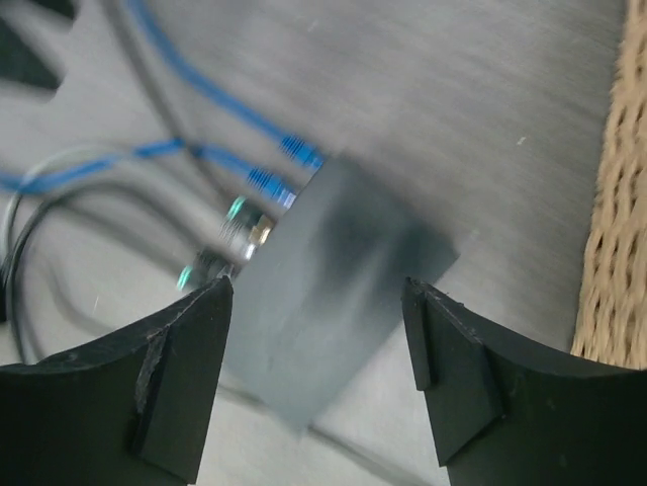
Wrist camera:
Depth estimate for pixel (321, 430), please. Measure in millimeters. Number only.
283
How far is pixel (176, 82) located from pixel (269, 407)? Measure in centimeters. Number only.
24.1
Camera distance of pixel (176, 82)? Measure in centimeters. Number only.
29.0
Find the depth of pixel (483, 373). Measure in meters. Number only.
0.082
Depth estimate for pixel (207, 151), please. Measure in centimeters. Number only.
28.8
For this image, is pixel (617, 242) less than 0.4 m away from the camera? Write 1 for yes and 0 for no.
1
